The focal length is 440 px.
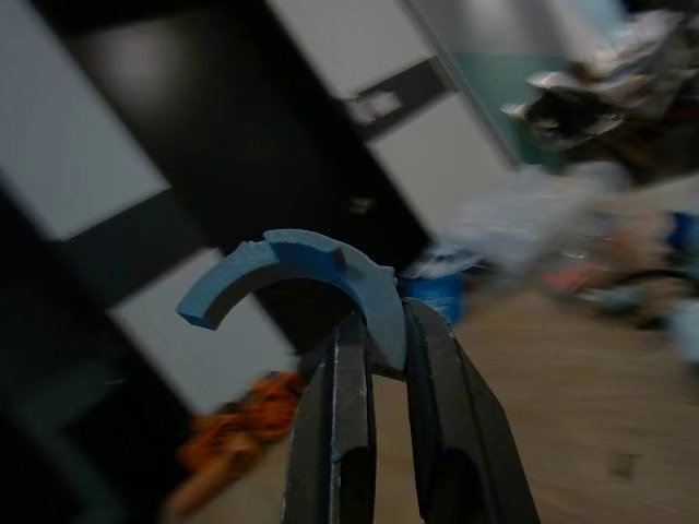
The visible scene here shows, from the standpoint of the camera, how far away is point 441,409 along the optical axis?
0.234ft

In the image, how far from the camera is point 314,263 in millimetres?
98

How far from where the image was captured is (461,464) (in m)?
0.066

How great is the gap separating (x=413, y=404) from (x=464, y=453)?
0.62 inches

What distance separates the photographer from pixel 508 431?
7.4 centimetres

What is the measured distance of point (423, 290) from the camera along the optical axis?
0.717m

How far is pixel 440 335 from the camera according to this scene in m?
0.087

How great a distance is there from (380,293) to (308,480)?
43 millimetres

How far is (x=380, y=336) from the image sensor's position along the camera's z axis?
0.093 metres

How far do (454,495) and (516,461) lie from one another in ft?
0.037

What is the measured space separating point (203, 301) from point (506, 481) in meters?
0.069

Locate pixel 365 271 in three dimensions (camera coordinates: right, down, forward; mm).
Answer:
(4, 3, 100)

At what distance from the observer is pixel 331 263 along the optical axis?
9.8cm

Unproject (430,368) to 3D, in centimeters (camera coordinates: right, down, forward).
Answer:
(1.5, 2.0, 7.9)

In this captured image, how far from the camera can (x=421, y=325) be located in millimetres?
89

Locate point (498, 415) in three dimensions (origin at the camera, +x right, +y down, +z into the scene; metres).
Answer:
(0.025, 0.027, 0.075)
